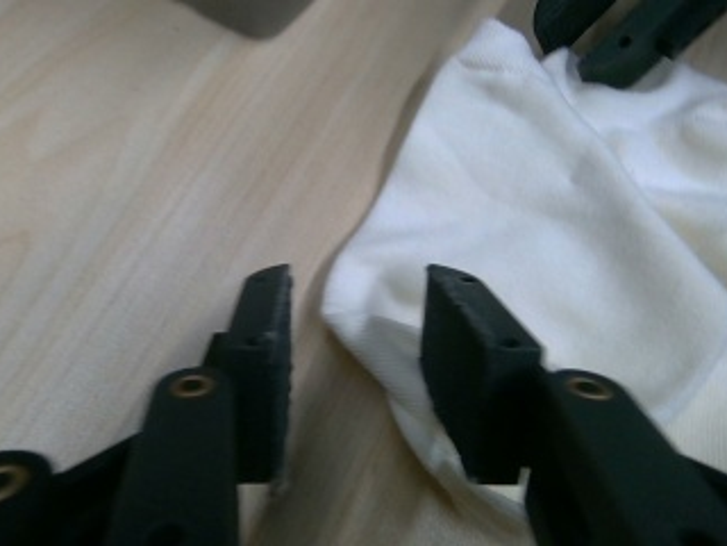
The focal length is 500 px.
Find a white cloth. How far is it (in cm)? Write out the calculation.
Position in the image: (587, 192)
Edge pixels: (343, 251), (721, 281)
Apparent size = √((721 − 343)² + (281 − 251)²) = 379 px
Physical size ≈ 7.4 cm
Distance = focal length × physical size ÷ apparent size = 500 × 7.4 ÷ 379 = 9.8 cm
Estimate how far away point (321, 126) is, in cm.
14.7
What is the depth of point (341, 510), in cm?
10.8
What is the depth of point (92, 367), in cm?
11.3
